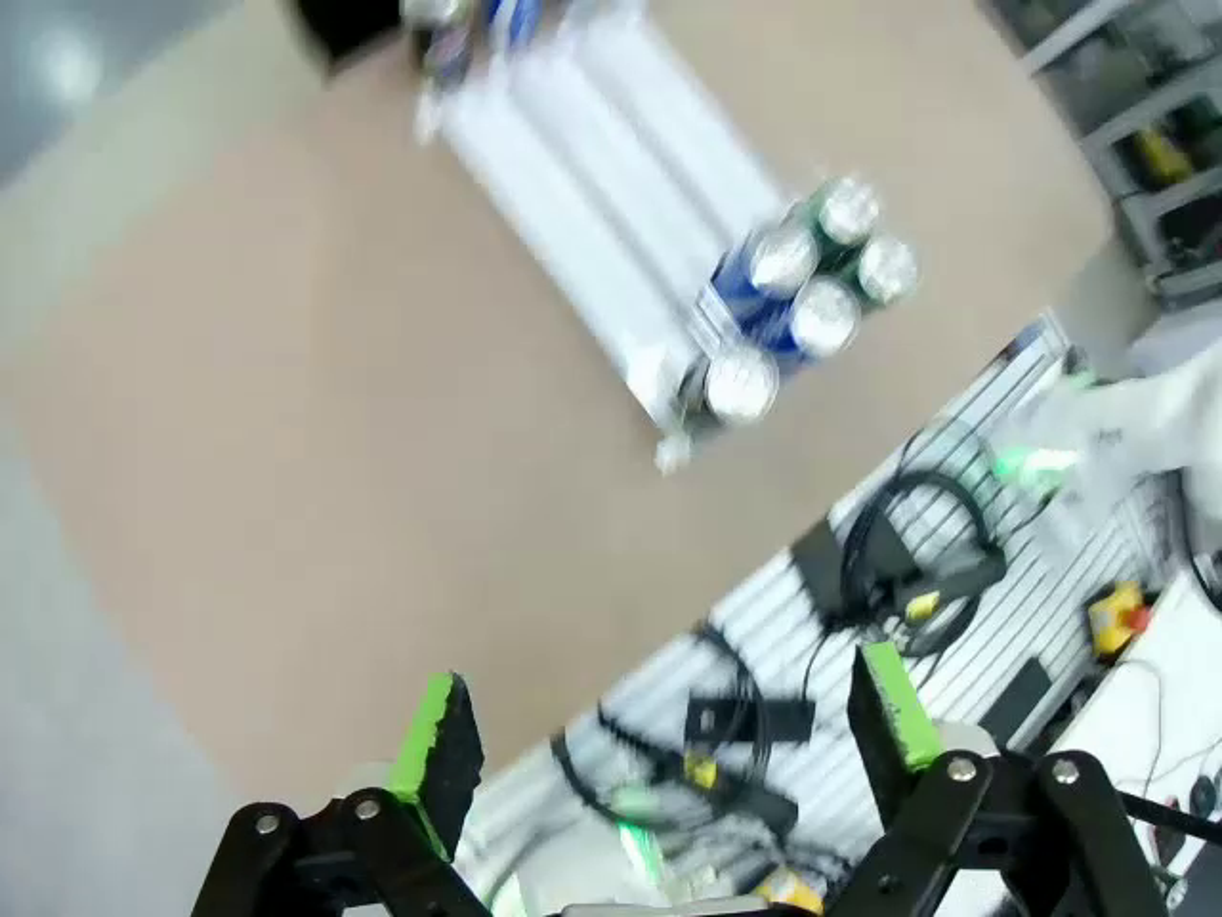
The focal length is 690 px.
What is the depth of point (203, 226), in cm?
52.2
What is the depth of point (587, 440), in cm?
57.5
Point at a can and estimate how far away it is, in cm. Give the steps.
Pixel: (732, 386)
Edges: (728, 348), (728, 425)
Apparent size = 425 - 348 = 77 px
Real size ~ 5.3 cm
Depth = focal length * real size / apparent size = 690 * 5.3 / 77 = 47.5 cm
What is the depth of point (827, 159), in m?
0.616
